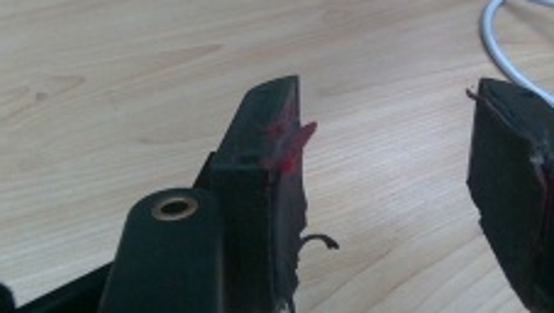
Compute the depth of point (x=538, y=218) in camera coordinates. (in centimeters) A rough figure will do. Point (x=538, y=218) sits 8 centimeters from the camera.
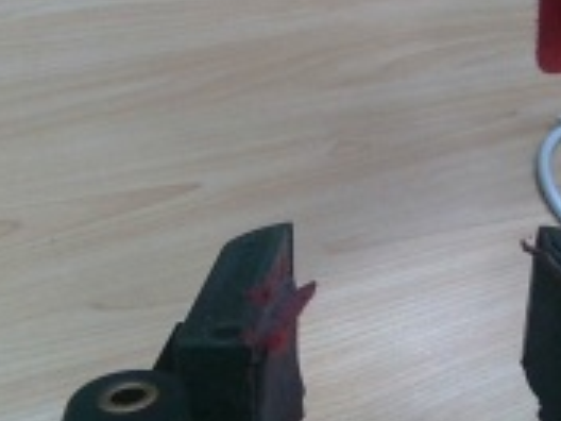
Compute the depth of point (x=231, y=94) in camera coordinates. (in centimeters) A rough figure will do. Point (x=231, y=94) sits 35 centimeters from the camera.
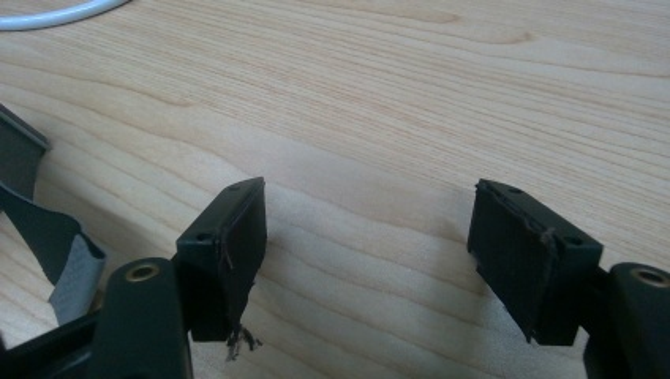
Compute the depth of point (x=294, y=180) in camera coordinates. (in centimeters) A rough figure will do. Point (x=294, y=180) sits 12 centimeters from the camera.
